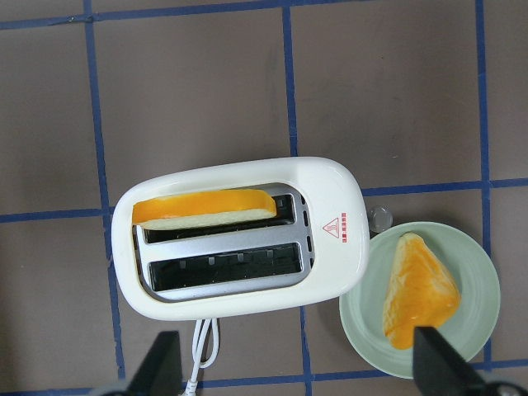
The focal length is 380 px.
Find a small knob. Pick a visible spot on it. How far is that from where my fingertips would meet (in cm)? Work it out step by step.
Where the fingertips would meet: at (294, 337), depth ≈ 16.0 cm
Small knob: at (379, 218), depth ≈ 34.4 cm
Forward = object depth - fingertip depth = 34.4 - 16.0 = 18.4 cm
Right of the fingertips ≈ 9.0 cm
Down from the fingertips ≈ -4.1 cm
Distance = √(forward² + right² + down²) = √(18.4² + 9.0² + (-4.1)²) = 20.9 cm
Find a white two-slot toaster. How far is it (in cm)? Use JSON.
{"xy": [248, 285], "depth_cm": 32.5}
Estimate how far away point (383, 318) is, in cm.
46.8
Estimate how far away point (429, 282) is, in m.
0.439
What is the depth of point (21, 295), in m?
0.494
